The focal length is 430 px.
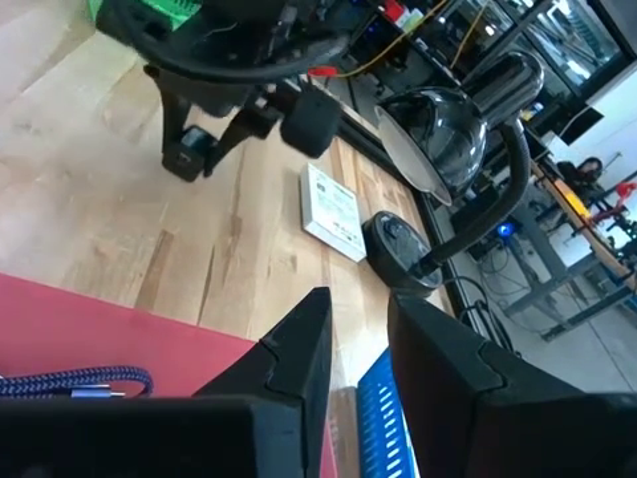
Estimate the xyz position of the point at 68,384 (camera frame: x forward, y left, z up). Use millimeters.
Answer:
(216, 123, -72)

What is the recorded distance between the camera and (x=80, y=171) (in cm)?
31.8

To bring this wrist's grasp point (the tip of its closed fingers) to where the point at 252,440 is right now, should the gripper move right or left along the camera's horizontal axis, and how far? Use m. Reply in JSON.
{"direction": "left", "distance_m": 0.018}

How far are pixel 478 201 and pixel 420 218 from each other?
3.058 m

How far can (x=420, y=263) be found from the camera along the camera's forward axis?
1.796 ft

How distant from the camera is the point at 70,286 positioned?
0.260 metres

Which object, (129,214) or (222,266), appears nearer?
(129,214)

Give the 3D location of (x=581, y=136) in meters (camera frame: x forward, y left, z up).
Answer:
(3.487, -2.170, 0.847)

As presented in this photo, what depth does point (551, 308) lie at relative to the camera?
320.2 cm

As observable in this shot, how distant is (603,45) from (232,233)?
4.902 metres

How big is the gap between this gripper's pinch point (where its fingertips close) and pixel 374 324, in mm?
349

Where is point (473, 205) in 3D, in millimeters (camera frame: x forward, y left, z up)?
(3574, -1288, 283)

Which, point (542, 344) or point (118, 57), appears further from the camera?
point (542, 344)

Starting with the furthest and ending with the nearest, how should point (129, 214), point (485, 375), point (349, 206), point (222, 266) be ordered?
1. point (349, 206)
2. point (222, 266)
3. point (129, 214)
4. point (485, 375)

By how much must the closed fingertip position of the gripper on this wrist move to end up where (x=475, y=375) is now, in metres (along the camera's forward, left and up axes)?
(-0.044, -0.011, -0.003)

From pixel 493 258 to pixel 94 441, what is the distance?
12.352 ft

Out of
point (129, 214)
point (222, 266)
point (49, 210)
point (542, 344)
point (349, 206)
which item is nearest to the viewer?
point (49, 210)

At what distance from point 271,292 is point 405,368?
0.951ft

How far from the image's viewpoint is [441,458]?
0.075m

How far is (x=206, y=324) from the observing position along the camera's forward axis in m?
0.308

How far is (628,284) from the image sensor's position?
309.5 centimetres

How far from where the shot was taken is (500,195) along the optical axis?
0.489 m

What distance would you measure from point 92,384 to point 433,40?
156.21 inches

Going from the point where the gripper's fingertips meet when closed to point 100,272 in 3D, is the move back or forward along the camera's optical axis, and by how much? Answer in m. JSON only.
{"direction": "forward", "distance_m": 0.169}

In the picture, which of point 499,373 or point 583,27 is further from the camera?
point 583,27

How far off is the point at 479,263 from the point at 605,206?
1.046 meters

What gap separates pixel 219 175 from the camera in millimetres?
431
